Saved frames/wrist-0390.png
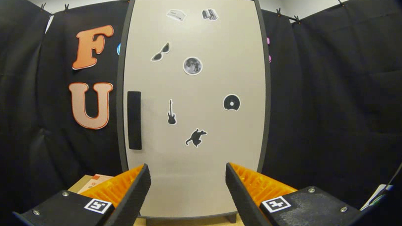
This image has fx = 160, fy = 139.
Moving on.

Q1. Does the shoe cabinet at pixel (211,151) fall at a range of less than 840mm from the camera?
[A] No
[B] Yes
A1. [B] Yes

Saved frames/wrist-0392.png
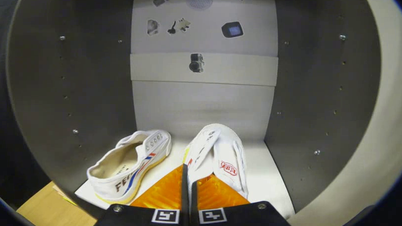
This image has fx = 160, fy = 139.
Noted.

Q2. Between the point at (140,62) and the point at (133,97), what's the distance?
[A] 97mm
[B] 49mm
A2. [A] 97mm

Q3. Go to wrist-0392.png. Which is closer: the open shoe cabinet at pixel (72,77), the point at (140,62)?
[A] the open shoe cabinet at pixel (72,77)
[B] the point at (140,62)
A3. [A] the open shoe cabinet at pixel (72,77)

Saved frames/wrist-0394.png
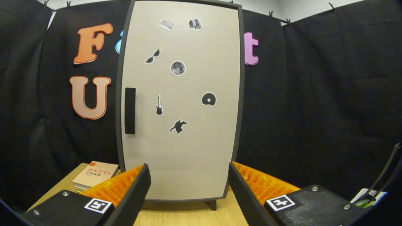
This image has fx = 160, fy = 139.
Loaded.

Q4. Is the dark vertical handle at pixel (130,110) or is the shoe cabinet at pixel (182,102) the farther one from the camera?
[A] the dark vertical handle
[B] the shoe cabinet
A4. [B] the shoe cabinet

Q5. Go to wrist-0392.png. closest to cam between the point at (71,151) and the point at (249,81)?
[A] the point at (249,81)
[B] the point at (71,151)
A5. [B] the point at (71,151)

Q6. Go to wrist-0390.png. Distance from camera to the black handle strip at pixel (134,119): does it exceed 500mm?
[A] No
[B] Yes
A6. [A] No

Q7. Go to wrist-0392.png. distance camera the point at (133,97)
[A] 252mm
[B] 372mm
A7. [B] 372mm

